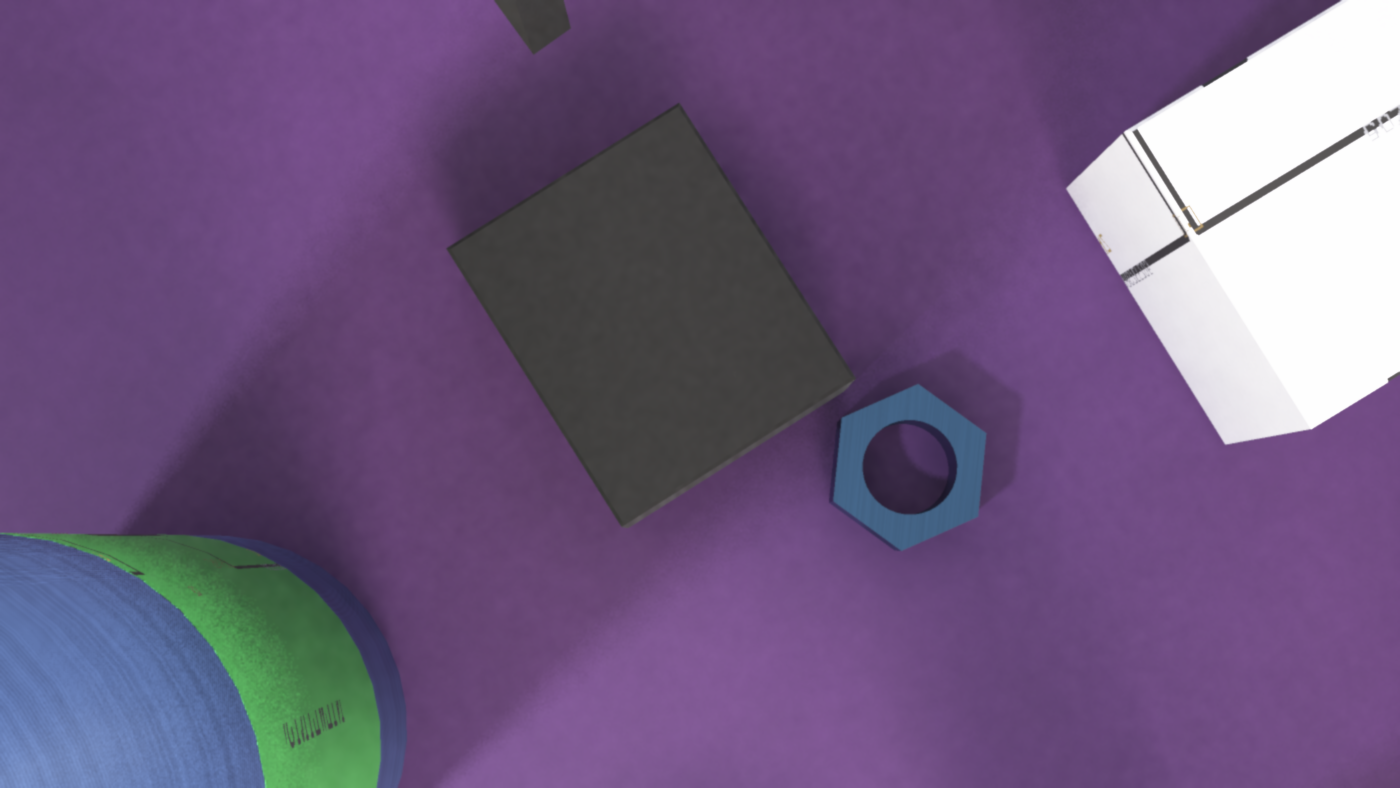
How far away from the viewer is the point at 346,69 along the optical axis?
1.609ft

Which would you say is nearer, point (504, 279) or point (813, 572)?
point (504, 279)

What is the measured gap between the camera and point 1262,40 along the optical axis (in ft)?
1.610

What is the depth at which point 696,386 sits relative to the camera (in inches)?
17.48

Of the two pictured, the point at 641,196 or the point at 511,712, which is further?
the point at 511,712

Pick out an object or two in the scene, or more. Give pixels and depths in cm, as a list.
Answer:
- nut (956, 448): 46.7 cm

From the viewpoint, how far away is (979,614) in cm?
48.2

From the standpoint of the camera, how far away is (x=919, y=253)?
0.487m

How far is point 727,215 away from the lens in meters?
0.446

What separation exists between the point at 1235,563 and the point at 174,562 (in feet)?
0.797

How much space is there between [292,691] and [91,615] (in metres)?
0.084

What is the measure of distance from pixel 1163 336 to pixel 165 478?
0.230 metres

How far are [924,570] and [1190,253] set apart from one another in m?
0.101

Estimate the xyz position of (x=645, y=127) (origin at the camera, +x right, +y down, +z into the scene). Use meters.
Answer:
(-0.012, -0.056, 0.448)

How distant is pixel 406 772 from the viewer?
1.573ft

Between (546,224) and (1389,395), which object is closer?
(546,224)

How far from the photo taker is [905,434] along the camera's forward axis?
1.590 feet

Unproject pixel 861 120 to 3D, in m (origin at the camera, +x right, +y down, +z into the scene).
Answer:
(0.037, -0.063, 0.490)
